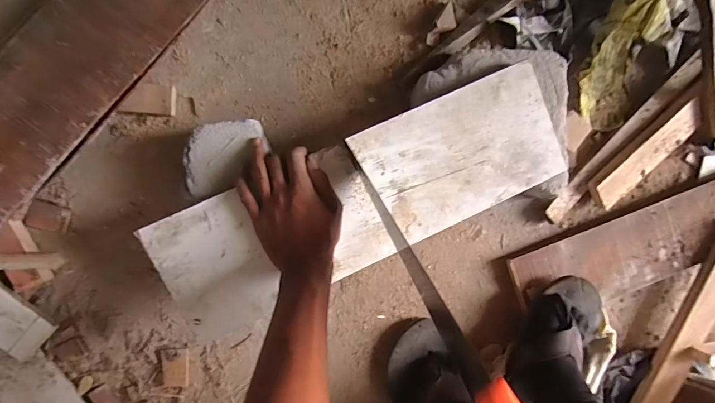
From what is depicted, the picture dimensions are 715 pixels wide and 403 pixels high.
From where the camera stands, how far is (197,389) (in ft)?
1.639

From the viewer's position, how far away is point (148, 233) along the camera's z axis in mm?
398

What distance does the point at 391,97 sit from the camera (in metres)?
0.507

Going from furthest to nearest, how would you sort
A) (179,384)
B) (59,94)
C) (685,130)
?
(685,130) > (179,384) > (59,94)

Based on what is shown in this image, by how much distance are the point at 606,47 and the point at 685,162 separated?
23.5 cm

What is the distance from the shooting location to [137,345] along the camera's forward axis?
48.3 cm

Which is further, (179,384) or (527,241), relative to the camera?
(527,241)

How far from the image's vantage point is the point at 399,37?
0.502 m

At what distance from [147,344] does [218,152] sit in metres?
0.283

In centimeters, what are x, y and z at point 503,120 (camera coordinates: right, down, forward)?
(17.8, -9.9, 44.6)

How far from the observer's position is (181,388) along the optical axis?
494mm

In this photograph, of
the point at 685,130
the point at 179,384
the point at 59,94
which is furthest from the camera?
the point at 685,130

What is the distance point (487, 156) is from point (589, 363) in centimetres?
36.2

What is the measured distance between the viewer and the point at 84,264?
1.536 feet

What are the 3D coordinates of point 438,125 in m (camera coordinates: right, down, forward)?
(0.097, -0.090, 0.435)

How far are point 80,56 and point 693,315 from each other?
906mm

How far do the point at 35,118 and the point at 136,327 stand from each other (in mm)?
278

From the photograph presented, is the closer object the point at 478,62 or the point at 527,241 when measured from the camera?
the point at 478,62

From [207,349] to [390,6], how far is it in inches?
20.90

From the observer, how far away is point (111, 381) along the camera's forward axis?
0.480m

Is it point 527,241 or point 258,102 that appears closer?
point 258,102

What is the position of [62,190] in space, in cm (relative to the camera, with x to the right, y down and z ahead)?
(-36.8, -1.4, 45.5)

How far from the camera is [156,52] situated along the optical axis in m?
0.418
